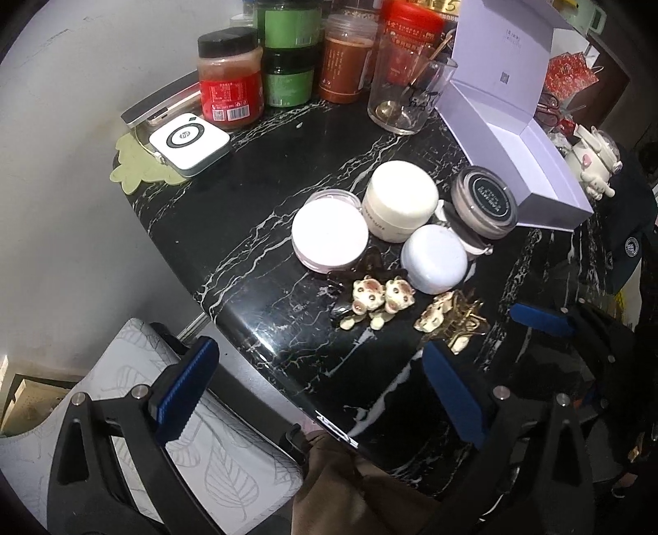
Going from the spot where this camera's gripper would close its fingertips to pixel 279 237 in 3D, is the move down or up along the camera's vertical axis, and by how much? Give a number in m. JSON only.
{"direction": "up", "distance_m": 0.056}

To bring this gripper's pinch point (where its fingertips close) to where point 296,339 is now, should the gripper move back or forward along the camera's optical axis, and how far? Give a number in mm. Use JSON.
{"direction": "forward", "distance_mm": 22}

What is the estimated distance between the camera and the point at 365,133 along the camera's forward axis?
9.30 inches

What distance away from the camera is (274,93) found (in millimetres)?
211

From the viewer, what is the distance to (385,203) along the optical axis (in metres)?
0.154

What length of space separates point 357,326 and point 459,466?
5.55 inches

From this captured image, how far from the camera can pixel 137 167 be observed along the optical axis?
0.596ft

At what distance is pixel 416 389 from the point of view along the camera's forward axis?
0.147m

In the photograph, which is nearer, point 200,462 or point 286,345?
point 286,345

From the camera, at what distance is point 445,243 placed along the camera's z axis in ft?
0.515

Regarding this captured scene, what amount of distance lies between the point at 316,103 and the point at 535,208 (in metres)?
0.270

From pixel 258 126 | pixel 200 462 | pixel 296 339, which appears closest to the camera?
pixel 296 339

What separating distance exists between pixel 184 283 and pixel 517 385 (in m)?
0.278

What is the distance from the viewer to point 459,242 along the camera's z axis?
16.1 cm

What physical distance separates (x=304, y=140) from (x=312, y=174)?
46 millimetres

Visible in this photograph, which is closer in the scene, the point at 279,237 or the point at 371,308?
the point at 371,308

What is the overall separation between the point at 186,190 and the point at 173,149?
0.041 m

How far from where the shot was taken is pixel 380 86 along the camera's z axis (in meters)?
0.200

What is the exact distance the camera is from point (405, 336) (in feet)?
0.527

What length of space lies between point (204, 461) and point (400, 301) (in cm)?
42.4

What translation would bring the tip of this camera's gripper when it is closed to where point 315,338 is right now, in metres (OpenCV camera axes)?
(-0.004, 0.009, 0.023)

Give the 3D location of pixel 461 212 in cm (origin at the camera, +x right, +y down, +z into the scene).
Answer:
(10.3, -4.1, 16.5)

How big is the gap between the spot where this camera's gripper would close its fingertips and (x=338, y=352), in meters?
0.030

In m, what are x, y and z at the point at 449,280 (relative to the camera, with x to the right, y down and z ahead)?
(0.083, 0.008, 0.152)

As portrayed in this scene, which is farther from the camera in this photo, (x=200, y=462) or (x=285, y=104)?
(x=200, y=462)

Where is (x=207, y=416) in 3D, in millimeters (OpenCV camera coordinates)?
(-192, 246, 339)

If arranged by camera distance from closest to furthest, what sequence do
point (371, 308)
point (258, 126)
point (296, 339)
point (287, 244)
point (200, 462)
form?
point (371, 308)
point (296, 339)
point (287, 244)
point (258, 126)
point (200, 462)
